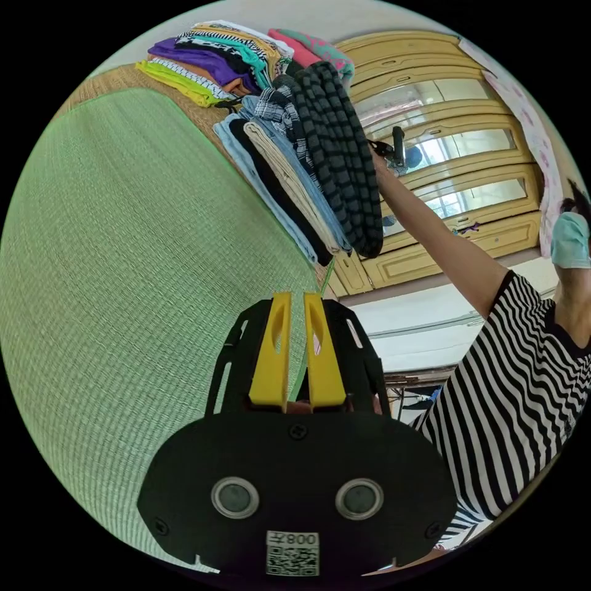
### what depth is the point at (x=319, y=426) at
Depth: 4.8 cm.

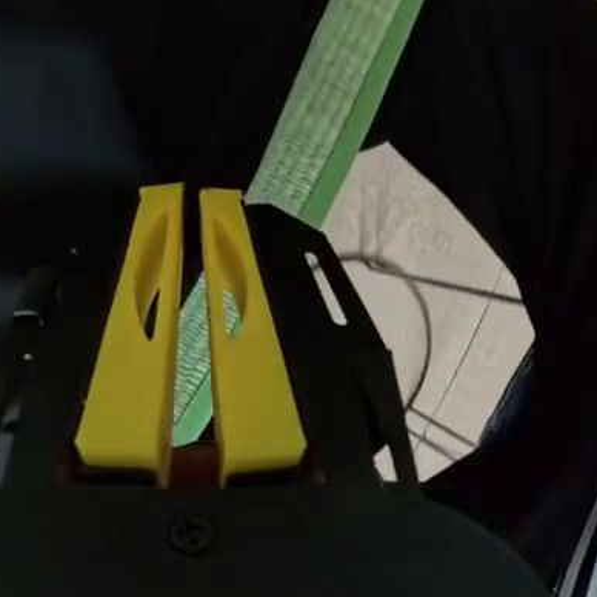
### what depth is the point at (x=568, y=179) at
Depth: 24.0 cm.

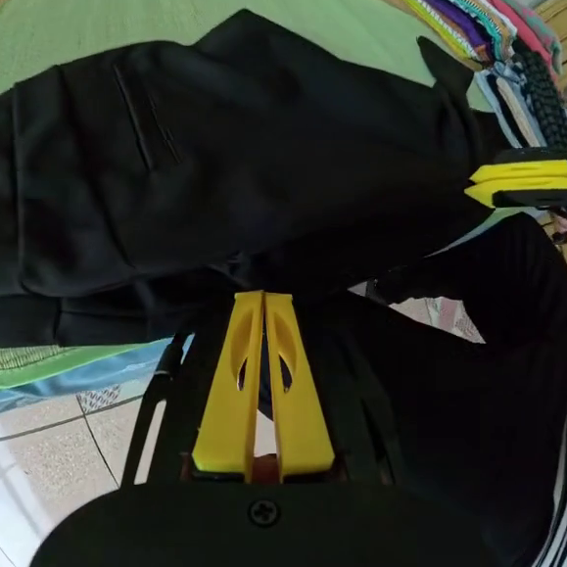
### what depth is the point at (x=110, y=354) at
Depth: 15.9 cm.

